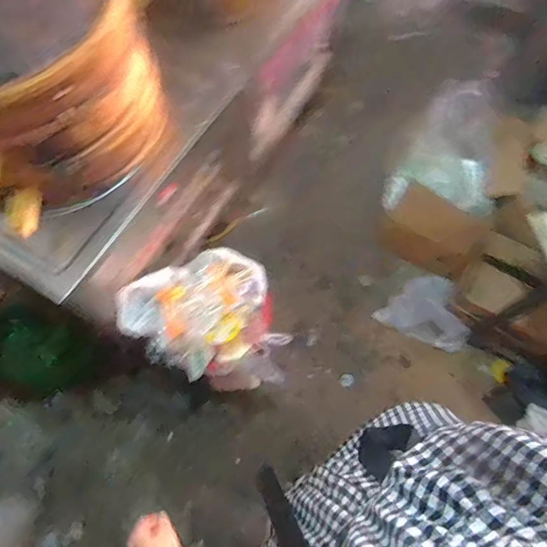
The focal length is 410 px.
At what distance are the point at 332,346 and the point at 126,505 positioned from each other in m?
0.825

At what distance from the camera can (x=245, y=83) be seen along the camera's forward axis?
106.9 centimetres

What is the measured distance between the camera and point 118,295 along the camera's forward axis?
1.028 meters

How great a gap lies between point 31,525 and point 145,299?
0.732 meters

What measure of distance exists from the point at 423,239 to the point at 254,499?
1026 mm

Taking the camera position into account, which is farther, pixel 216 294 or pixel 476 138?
pixel 476 138

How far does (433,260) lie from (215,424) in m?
0.927

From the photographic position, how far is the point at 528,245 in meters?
1.360

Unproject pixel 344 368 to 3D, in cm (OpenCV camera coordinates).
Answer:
(25.0, 33.5, 146.0)

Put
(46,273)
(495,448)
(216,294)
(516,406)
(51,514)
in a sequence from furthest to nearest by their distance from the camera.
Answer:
(516,406), (51,514), (216,294), (46,273), (495,448)

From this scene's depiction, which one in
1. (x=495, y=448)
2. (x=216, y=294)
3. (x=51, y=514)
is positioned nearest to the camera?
(x=495, y=448)

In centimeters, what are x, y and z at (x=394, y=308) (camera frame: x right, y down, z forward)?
(43.1, 12.4, 148.2)

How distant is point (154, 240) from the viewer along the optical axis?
42.58 inches

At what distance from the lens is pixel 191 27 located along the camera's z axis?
1.085 meters

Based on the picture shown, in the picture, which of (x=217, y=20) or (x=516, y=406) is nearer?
(x=217, y=20)

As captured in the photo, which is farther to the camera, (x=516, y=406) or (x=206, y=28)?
(x=516, y=406)

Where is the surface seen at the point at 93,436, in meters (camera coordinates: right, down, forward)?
(-0.567, 0.513, 1.307)

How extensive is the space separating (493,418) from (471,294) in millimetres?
420

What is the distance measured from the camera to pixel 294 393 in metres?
1.415

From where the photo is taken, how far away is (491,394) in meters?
1.378

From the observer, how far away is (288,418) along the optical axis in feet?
4.580

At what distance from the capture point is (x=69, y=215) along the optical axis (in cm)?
85.1

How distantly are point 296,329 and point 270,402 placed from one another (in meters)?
0.258
